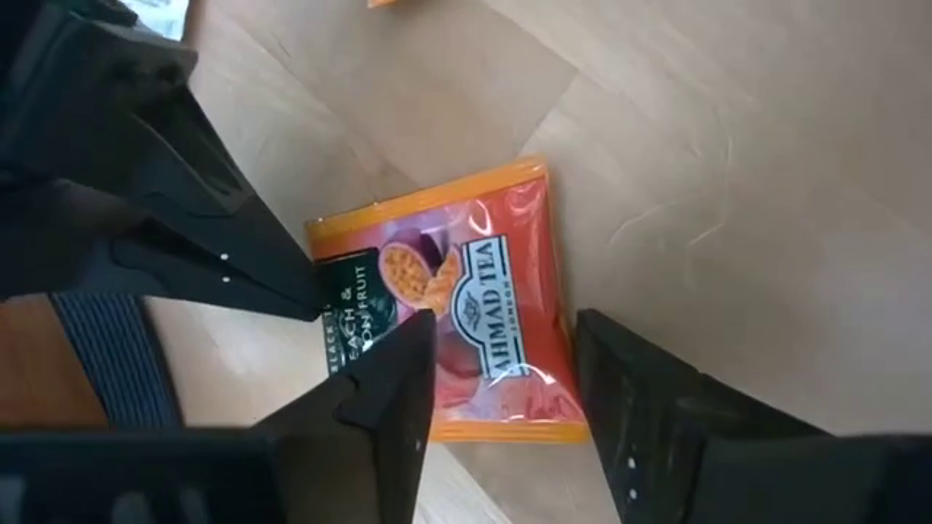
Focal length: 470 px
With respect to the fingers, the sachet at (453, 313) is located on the left.
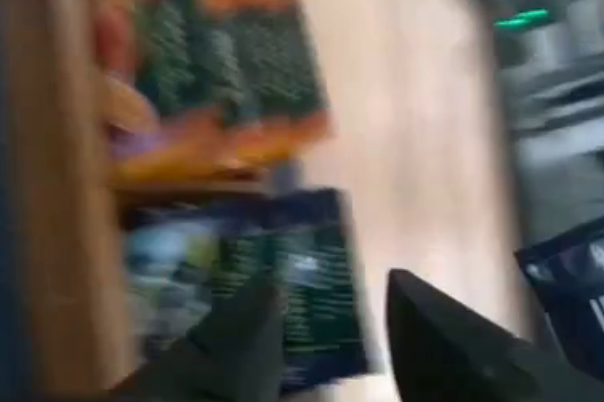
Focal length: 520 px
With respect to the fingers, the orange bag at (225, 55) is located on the left.
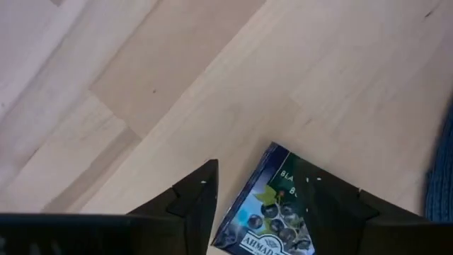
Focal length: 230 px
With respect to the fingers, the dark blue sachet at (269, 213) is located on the right.
